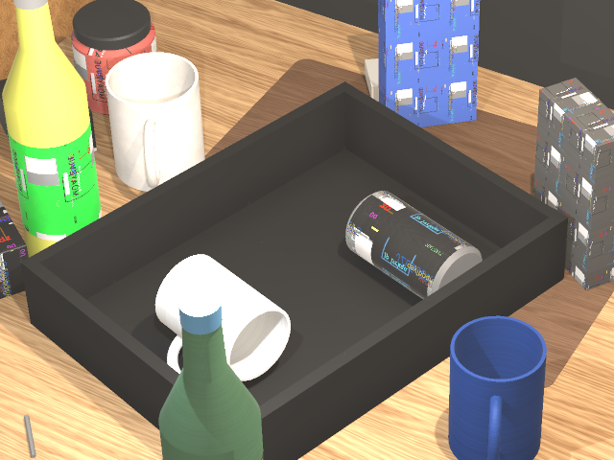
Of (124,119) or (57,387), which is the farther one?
(124,119)

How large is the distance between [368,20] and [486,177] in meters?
0.674

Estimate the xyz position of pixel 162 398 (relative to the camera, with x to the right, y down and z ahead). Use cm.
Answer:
(-12.3, 14.3, 166.0)

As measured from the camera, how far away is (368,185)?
1.944 meters

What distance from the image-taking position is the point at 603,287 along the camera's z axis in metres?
1.821

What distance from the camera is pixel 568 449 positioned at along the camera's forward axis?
1664mm

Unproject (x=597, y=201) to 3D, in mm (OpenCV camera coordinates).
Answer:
(261, -25, 1752)

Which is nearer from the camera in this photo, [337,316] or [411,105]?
[337,316]

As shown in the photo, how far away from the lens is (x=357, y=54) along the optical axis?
83.72 inches

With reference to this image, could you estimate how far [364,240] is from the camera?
5.947 feet

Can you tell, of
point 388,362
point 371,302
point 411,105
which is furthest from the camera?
point 411,105

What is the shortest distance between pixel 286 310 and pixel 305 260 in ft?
0.238

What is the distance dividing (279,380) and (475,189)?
279mm

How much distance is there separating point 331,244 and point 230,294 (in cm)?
20.7

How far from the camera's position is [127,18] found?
2015 mm

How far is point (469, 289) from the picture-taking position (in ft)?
5.661

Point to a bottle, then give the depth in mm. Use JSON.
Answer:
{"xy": [208, 393], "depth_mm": 1403}

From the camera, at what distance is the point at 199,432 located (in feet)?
4.631

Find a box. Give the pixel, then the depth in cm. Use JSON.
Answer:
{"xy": [578, 175], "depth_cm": 175.9}
